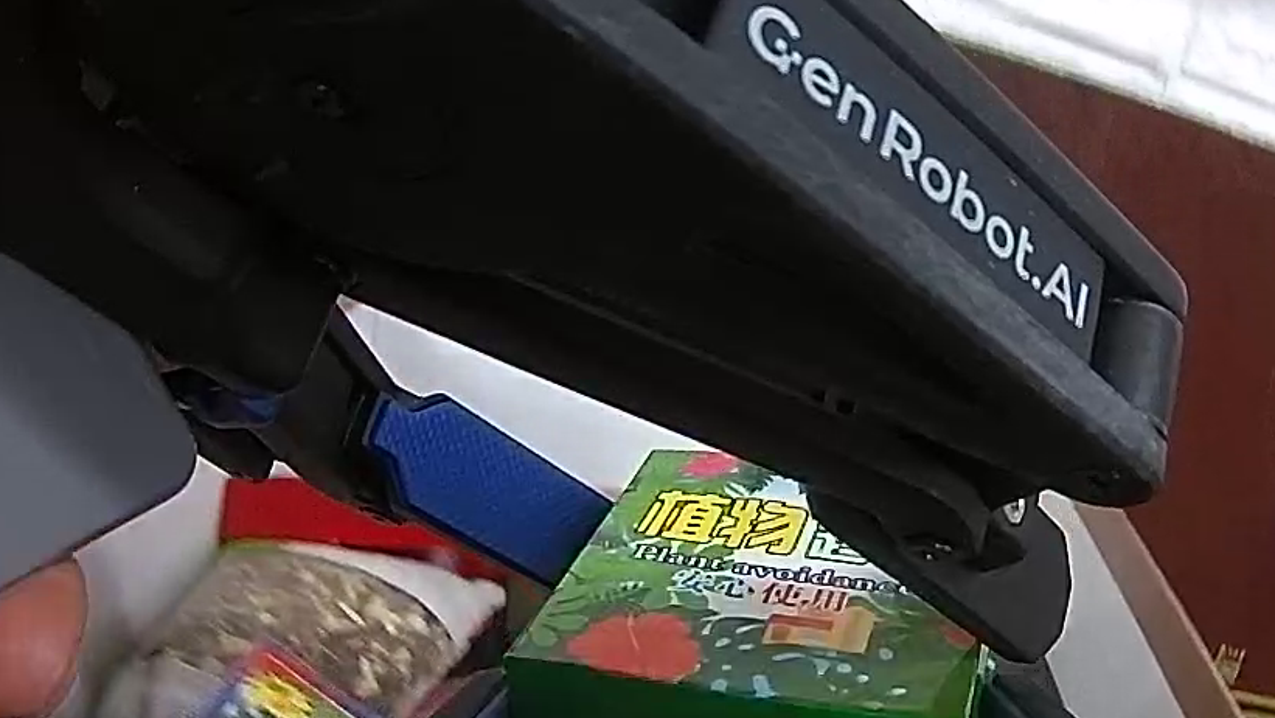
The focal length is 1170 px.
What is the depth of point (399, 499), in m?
0.16
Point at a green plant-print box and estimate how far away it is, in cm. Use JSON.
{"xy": [721, 655], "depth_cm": 12.7}
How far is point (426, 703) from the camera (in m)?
0.27
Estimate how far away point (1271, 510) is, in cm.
44.2
